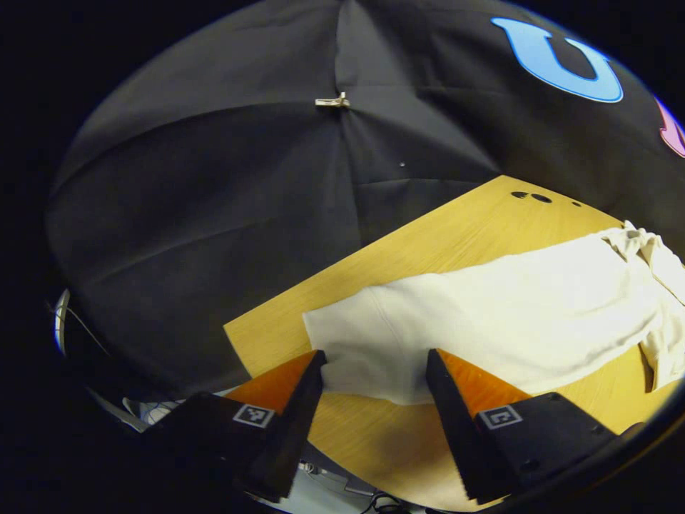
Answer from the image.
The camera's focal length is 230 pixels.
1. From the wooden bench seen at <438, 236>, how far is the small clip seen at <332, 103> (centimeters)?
52.4
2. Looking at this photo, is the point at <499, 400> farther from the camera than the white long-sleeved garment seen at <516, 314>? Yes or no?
No.
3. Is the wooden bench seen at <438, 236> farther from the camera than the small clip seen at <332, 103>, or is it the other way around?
small clip
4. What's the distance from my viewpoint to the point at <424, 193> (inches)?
25.5
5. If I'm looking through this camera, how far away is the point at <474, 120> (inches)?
17.2
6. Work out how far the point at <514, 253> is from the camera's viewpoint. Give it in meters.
0.221
